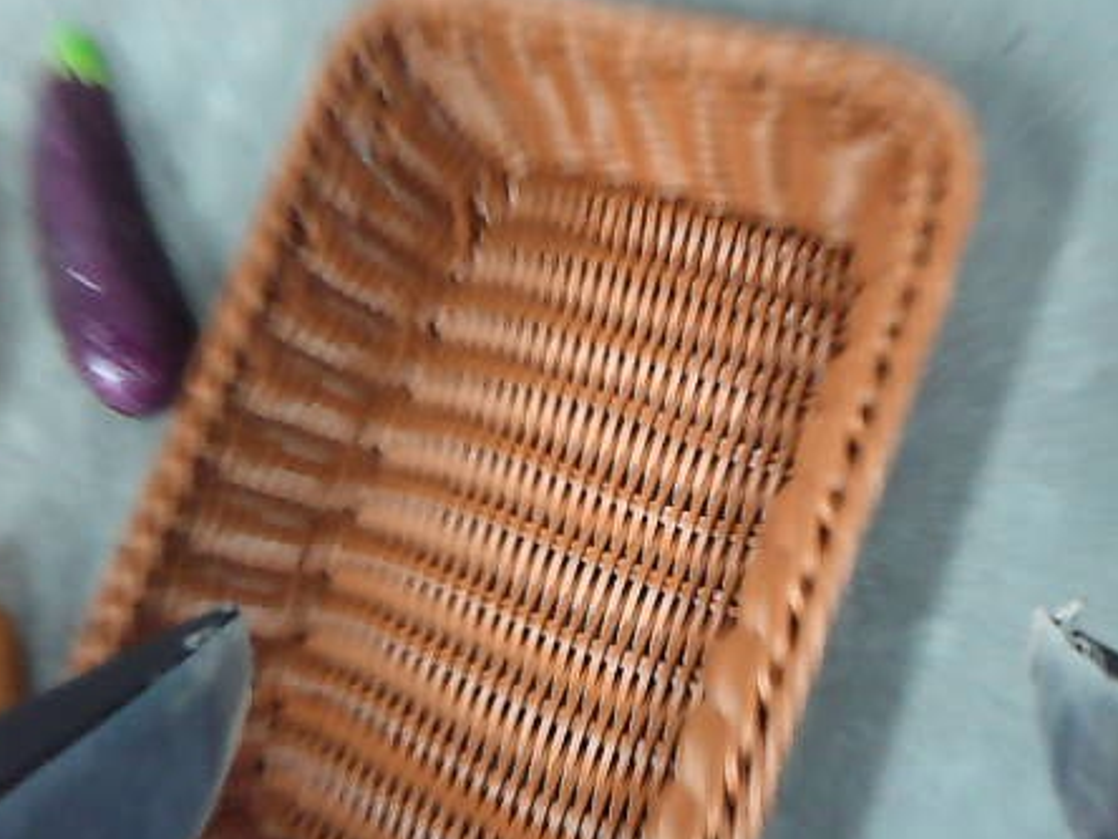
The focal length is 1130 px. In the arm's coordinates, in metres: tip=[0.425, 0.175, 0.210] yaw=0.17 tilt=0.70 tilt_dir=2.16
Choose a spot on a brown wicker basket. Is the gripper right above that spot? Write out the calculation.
Brown wicker basket: at (562, 353)
Where the gripper would land: (876, 685)
Gap right in the picture ≈ -0.084 m
Gap up in the picture ≈ 0.094 m
Picture right, in the arm's axes = (cos(yaw), sin(yaw)) = (cos(0.17), sin(0.17)) = (0.986, 0.169)
Picture up, in the arm's axes = (-sin(yaw), cos(yaw)) = (-0.169, 0.986)
Move = gap right × picture right + gap up × picture up = -0.084 × (0.986, 0.169) + 0.094 × (-0.169, 0.986) = (-0.099, 0.078) m
New position = tip + move = (0.425, 0.175) + (-0.099, 0.078) = (0.326, 0.253) m
Length of the move = √((-0.099)² + 0.078²) = 0.126 m
Lined up (within 0.02 m)? 0.126 ≥ 0.02, so no
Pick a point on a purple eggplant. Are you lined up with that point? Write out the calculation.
Purple eggplant: at (122, 311)
Where the gripper would land: (876, 685)
Gap right in the picture ≈ -0.225 m
Gap up in the picture ≈ 0.113 m
Picture right, in the arm's axes = (cos(yaw), sin(yaw)) = (cos(0.17), sin(0.17)) = (0.986, 0.169)
Picture up, in the arm's axes = (-sin(yaw), cos(yaw)) = (-0.169, 0.986)
Move = gap right × picture right + gap up × picture up = -0.225 × (0.986, 0.169) + 0.113 × (-0.169, 0.986) = (-0.241, 0.073) m
New position = tip + move = (0.425, 0.175) + (-0.241, 0.073) = (0.184, 0.248) m
Length of the move = √((-0.241)² + 0.073²) = 0.252 m
Lined up (within 0.02 m)? 0.252 ≥ 0.02, so no
